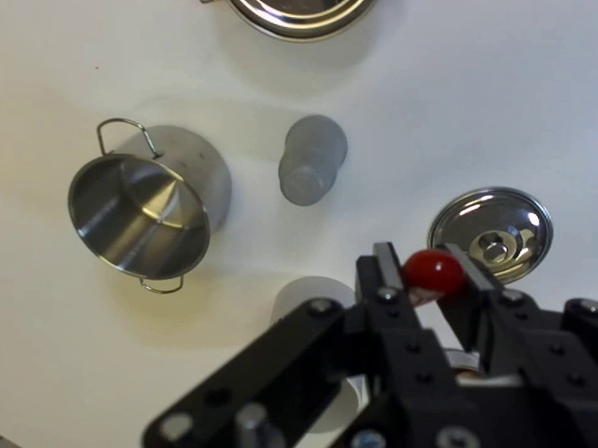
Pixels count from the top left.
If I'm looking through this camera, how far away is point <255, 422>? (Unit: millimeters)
~87 millimeters
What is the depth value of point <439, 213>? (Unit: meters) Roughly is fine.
~0.35 meters
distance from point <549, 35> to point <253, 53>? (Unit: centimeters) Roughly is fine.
~19 centimeters
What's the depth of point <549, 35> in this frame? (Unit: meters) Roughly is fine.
~0.28 meters
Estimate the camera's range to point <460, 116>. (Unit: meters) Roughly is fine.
~0.31 meters
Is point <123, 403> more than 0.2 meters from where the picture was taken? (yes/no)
yes
